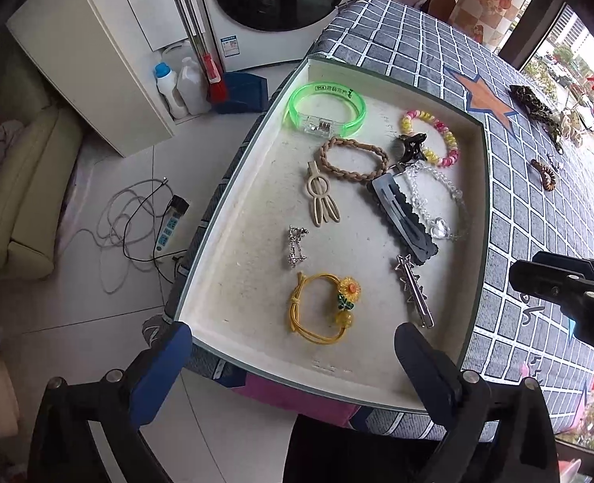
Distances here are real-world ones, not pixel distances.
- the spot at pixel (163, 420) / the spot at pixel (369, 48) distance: 44.5 inches
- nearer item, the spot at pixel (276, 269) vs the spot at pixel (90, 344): the spot at pixel (276, 269)
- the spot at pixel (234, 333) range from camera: 7.0 inches
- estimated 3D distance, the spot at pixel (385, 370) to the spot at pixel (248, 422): 27.6 inches
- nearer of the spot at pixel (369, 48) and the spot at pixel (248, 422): the spot at pixel (369, 48)
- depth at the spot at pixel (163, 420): 23.7 inches
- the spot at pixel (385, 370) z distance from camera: 6.6 inches
